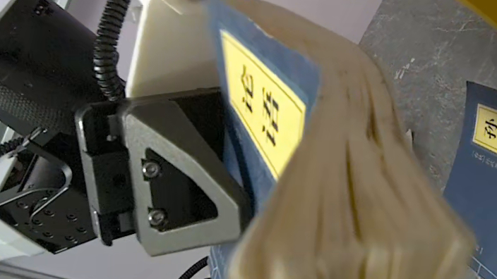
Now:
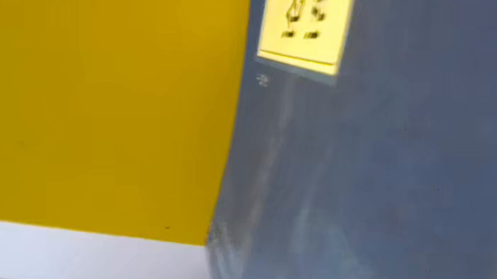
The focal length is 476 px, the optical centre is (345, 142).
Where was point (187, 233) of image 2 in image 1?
out of view
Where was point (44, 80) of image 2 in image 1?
out of view
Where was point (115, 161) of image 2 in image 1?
out of view
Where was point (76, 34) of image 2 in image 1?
out of view
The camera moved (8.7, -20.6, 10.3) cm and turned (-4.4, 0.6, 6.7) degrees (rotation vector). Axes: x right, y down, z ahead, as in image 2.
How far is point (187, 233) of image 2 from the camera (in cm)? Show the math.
Same point in image 1: out of view, so can't triangulate
Depth by eye: about 22.0 cm
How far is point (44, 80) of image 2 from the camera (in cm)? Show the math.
Same point in image 1: out of view, so can't triangulate
Depth by eye: about 18.1 cm
